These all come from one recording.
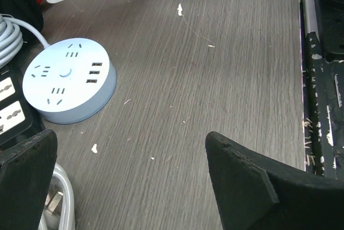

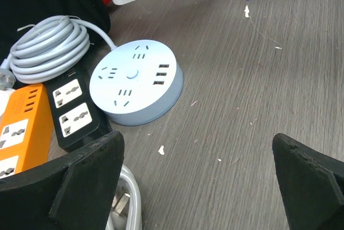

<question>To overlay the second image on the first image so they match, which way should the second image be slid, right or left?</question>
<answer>left</answer>
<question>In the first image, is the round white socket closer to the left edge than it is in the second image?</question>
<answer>yes</answer>
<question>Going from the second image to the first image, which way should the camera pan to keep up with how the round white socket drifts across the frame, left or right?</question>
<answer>left</answer>
